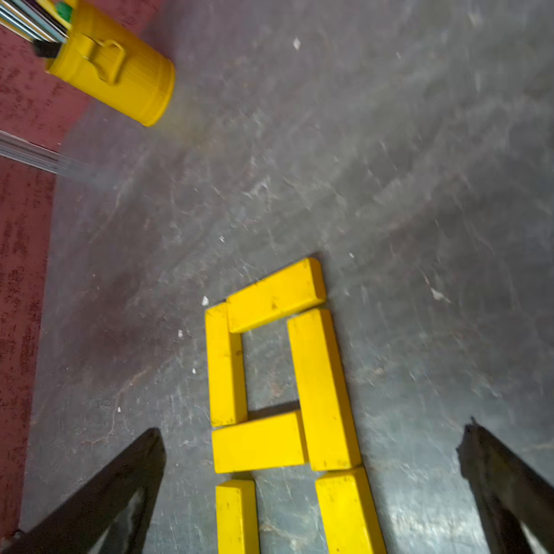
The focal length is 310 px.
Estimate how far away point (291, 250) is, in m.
0.26
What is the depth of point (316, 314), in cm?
21.2
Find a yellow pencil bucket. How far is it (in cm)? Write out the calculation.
Pixel: (105, 62)
Edges: (96, 97), (131, 33)
Size in pixels = sqrt((131 - 96)^2 + (97 - 33)^2) = 73 px
Real size: about 8.4 cm
Distance = focal length * real size / size in pixels = 310 * 8.4 / 73 = 35.7 cm
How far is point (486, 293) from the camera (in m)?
0.17
